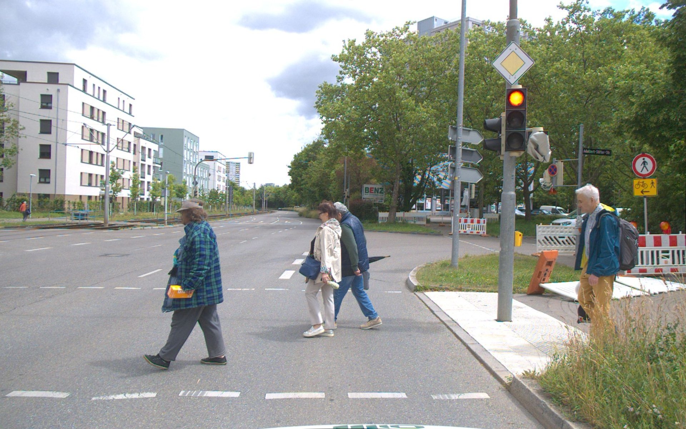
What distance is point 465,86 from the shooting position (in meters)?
14.0

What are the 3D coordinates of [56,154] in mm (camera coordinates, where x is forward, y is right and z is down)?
(70016, -35474, -6536)

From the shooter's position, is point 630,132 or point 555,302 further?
point 630,132

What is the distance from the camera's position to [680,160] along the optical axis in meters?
19.7

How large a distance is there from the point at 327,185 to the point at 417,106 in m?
22.9

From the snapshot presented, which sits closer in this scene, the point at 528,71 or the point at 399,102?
the point at 528,71

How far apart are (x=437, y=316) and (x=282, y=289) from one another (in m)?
3.58

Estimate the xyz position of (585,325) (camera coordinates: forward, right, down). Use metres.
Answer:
(4.35, 1.79, 0.82)

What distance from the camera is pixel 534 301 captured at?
9.96 metres

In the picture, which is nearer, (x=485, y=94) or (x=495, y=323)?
(x=495, y=323)

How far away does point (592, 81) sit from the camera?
3129cm

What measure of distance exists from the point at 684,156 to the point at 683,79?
4.69 m

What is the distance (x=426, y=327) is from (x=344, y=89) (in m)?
37.7

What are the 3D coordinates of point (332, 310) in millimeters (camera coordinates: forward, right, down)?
(7041, -199, 1155)

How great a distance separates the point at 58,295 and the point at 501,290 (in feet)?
26.3

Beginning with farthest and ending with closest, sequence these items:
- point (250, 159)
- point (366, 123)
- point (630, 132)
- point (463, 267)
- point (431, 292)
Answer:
1. point (250, 159)
2. point (366, 123)
3. point (630, 132)
4. point (463, 267)
5. point (431, 292)

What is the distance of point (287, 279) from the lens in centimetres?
1227

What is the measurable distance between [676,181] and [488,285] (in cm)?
1142

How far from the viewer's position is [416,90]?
5050cm

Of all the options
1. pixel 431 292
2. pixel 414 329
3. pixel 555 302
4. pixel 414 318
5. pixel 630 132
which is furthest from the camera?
pixel 630 132

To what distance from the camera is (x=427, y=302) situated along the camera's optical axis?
31.7 ft

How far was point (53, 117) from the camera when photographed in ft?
229

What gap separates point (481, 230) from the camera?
4013cm
